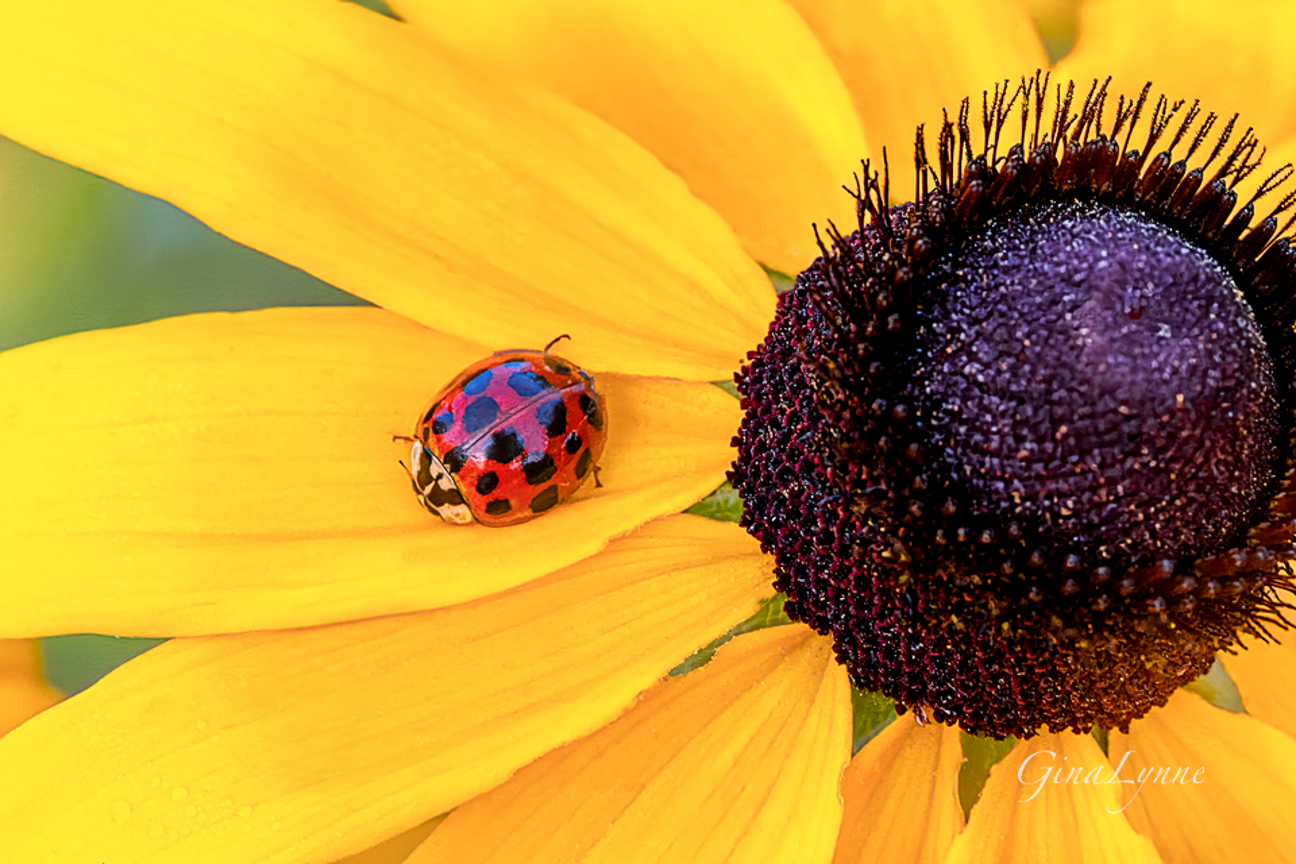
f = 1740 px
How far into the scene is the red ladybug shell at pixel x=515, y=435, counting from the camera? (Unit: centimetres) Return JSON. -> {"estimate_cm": 5.8}
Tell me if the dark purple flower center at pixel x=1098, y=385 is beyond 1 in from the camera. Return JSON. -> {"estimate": true}
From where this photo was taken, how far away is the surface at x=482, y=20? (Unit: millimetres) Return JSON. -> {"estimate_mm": 61}
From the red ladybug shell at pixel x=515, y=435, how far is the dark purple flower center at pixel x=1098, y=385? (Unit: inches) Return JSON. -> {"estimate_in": 0.8}
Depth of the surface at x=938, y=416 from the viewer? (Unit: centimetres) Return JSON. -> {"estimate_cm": 5.0}
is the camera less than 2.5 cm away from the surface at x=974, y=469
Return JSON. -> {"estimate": false}
